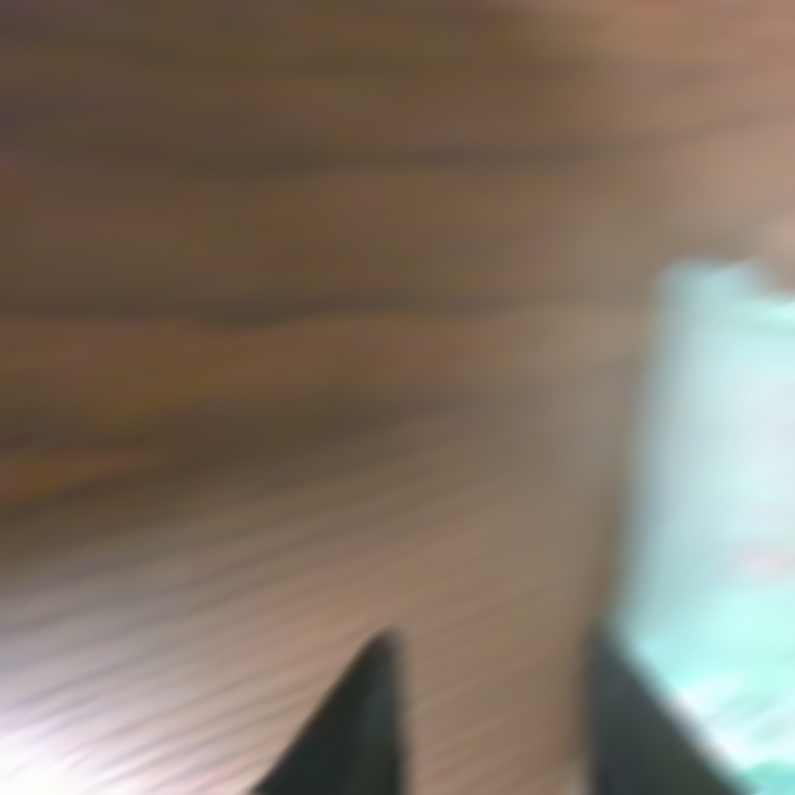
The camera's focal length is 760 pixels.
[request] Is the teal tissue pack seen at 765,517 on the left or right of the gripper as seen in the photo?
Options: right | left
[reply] right
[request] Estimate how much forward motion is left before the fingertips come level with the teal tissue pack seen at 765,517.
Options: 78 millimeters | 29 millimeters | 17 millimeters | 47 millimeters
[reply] 78 millimeters
